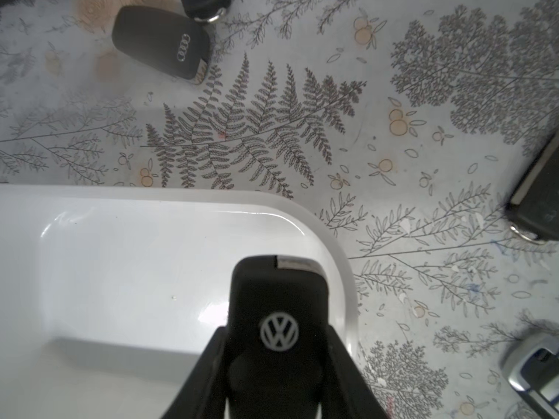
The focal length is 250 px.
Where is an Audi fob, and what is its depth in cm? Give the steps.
Position in the image: (155, 35)
Edge pixels: (114, 23), (209, 57)
Size in pixels = sqrt((209 - 114)^2 + (57 - 23)^2) = 101 px
Physical size: about 6.7 cm
Depth = focal length * physical size / size in pixels = 250 * 6.7 / 101 = 16.6 cm
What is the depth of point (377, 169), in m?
0.167
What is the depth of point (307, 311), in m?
0.076
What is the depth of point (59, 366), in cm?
19.5
